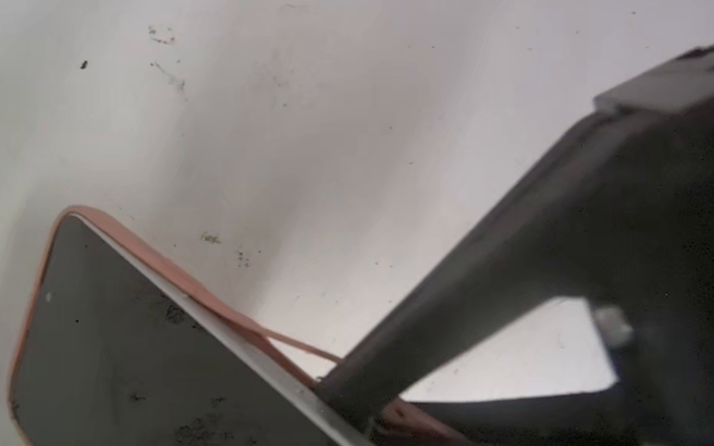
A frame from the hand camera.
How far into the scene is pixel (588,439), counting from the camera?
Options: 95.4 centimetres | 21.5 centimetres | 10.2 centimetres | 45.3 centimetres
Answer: 10.2 centimetres
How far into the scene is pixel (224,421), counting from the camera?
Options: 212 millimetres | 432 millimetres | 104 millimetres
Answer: 104 millimetres
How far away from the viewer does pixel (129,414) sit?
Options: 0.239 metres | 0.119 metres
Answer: 0.119 metres
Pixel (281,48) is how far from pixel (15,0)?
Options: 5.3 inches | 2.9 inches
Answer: 5.3 inches
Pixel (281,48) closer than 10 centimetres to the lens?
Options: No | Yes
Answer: No
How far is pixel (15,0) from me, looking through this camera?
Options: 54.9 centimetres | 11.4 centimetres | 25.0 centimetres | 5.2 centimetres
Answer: 25.0 centimetres
